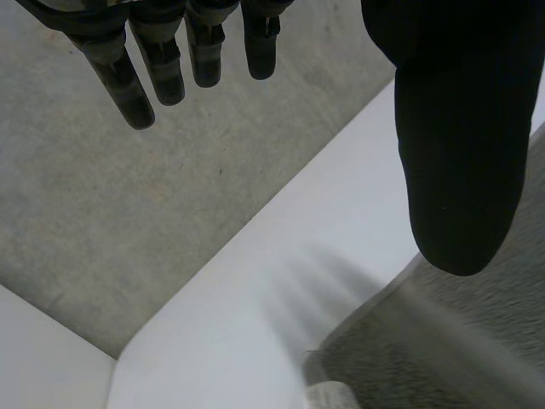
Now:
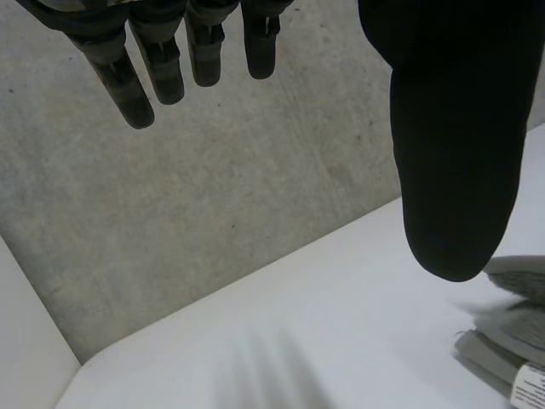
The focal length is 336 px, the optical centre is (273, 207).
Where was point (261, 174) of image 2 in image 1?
[231, 104]
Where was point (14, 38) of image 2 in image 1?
out of view
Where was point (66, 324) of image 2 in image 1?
[84, 327]
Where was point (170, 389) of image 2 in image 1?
[218, 359]
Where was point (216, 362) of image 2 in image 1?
[256, 317]
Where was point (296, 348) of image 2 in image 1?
[339, 276]
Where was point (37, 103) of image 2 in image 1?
out of view
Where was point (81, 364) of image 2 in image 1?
[115, 359]
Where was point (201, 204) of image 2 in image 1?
[177, 158]
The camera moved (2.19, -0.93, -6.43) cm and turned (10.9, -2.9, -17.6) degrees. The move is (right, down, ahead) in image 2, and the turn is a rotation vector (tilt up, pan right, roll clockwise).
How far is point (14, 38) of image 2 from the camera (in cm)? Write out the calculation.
Same point in image 1: out of view, so can't triangulate
Depth ~ 54.3 cm
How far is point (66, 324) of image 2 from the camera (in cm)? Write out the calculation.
Same point in image 1: (84, 327)
Lens distortion: small
Corrected for the turn = (84, 327) rotated by (-10.9, 2.9, 17.6) degrees = (55, 333)
Disparity in x = 55 - 66 = -11 px
Pixels from centre = 55 - 273 = -218 px
Depth = (focal length * move right - pixels from centre * move ahead) / disparity = (336 * 2.19 - (-218) * (-6.43)) / (-11) = (735.84 - 1401.74) / (-11) = -665.9 / (-11) = 60.5 cm
